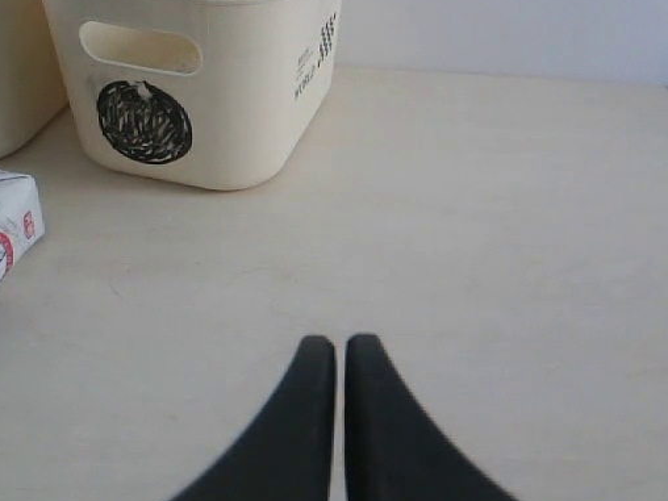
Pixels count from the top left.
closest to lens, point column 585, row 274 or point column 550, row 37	Point column 585, row 274
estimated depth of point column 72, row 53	41 cm
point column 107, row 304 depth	37 cm
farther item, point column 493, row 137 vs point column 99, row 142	Point column 493, row 137
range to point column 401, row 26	63 cm
